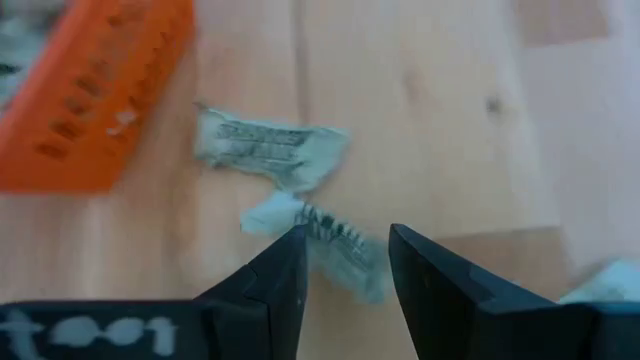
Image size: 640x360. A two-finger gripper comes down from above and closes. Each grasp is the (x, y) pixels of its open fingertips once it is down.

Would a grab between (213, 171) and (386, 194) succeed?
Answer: No

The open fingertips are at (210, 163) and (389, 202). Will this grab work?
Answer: No

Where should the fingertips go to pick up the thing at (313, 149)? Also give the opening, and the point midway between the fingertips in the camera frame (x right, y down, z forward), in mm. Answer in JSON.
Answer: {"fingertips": [[247, 266], [344, 107]], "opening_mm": 71, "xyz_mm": [-9, 0, 122]}

